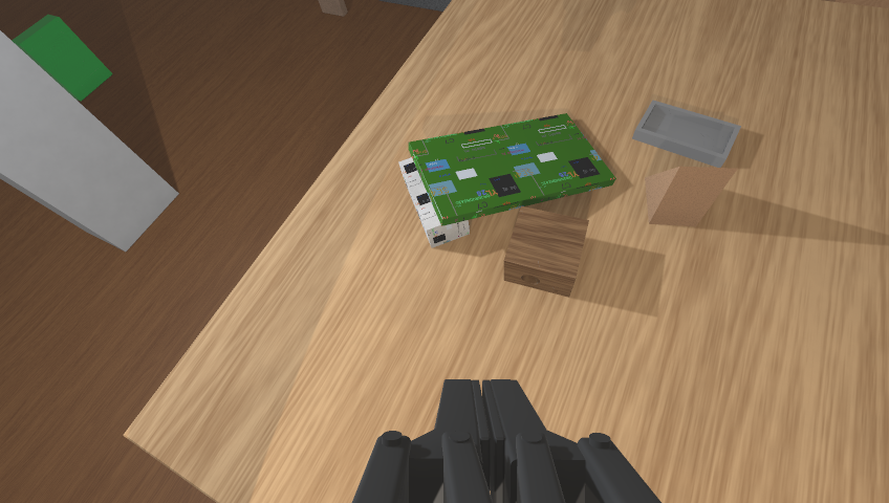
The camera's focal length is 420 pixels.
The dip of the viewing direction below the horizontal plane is 60 deg.
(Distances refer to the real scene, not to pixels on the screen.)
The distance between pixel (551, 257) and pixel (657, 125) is 11 inches.
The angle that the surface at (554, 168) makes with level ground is 12 deg.
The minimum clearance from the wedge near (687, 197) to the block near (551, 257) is 3 inches.
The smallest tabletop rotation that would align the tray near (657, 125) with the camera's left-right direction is 33 deg.
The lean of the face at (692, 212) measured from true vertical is 0 deg.
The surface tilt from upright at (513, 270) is 0 deg.
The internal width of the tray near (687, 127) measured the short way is 2 inches.
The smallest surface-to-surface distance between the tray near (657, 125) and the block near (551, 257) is 7 inches.
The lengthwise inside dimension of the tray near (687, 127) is 4 inches.
